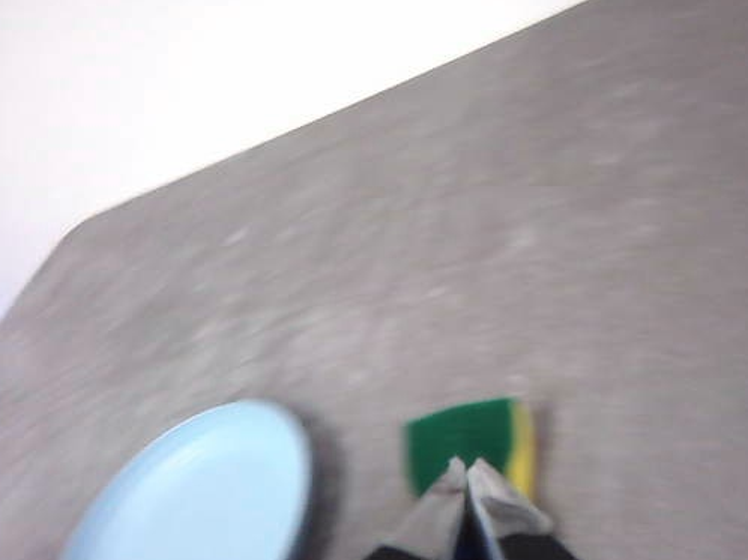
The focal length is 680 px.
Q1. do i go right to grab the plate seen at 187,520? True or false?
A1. False

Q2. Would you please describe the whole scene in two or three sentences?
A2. A light blue plate and a green and yellow sponge rest on a greyish-brown surface, with the tips of a gripper visible at the bottom of the view. The area beyond the edge of the surface is bright white. The image is tilted and rather blurry.

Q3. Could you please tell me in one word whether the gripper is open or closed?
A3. Closed

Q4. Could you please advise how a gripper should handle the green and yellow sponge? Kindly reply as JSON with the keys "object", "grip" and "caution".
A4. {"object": "green and yellow sponge", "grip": "grasp it gently across two opposite sides", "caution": "it looks soft, so avoid squeezing harder than needed"}

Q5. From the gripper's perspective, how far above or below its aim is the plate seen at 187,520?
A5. Down by 20 centimeters

